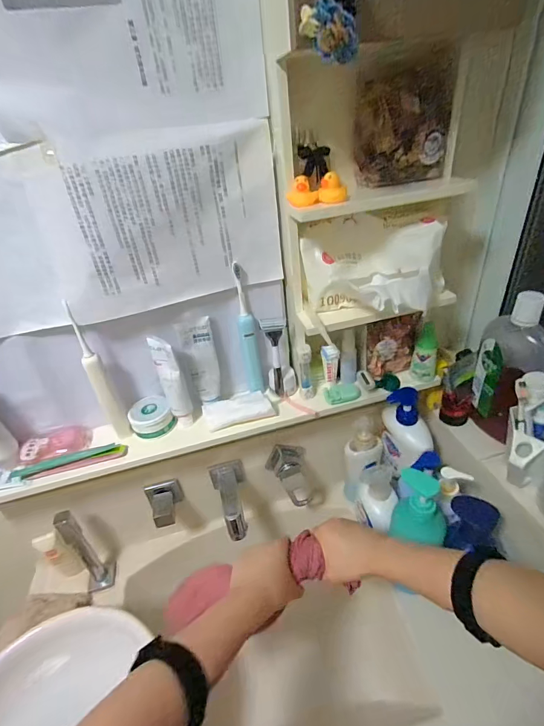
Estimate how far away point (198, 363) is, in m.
0.556
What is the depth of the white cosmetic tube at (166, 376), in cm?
55.7
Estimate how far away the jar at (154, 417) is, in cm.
58.4
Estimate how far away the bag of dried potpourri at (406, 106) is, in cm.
44.2
